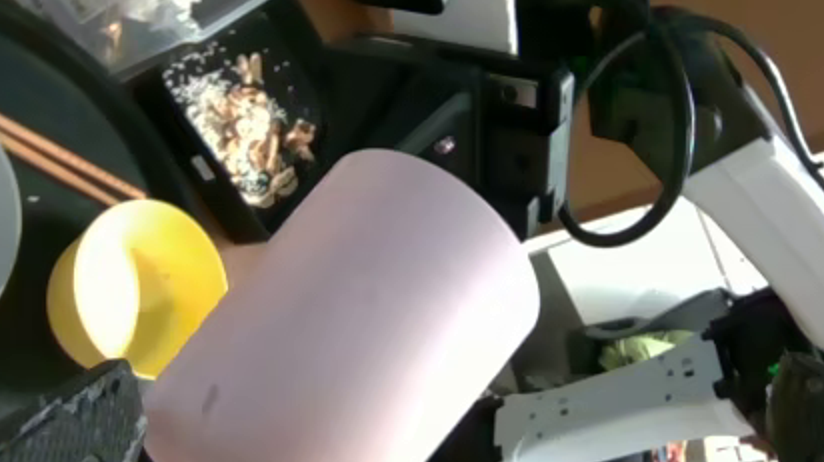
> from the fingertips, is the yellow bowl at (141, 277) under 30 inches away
Yes
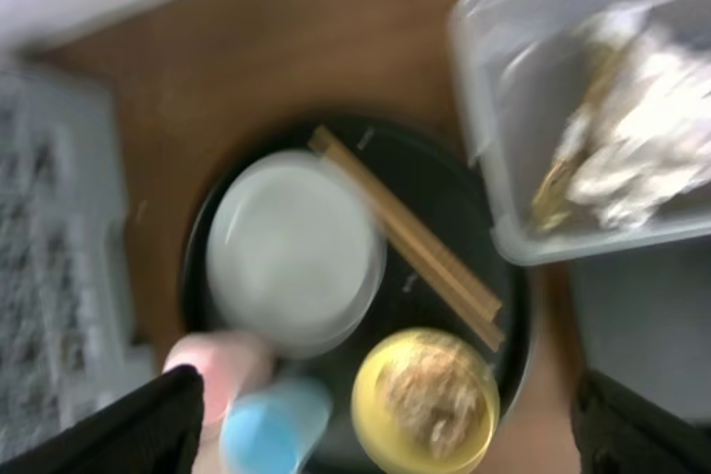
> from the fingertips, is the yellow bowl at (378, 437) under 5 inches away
No
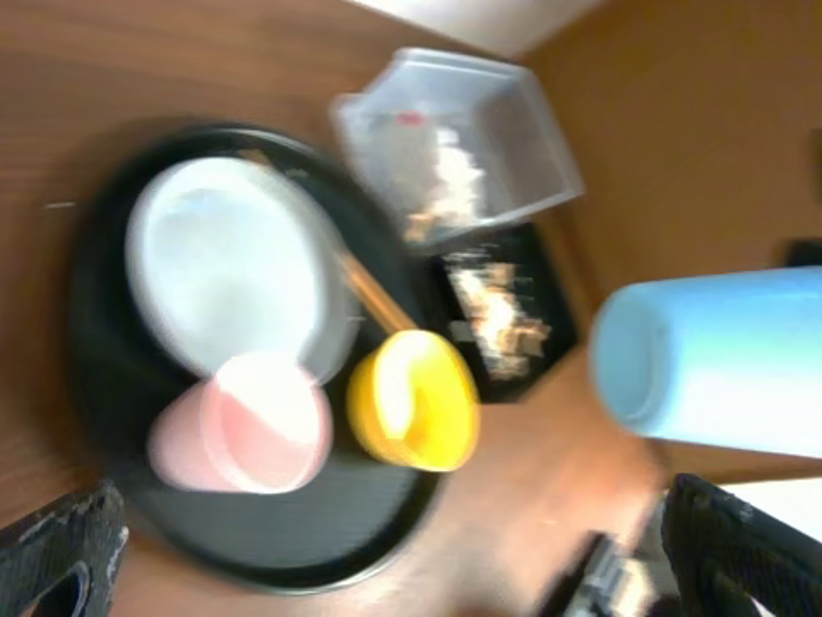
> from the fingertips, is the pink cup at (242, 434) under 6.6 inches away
No
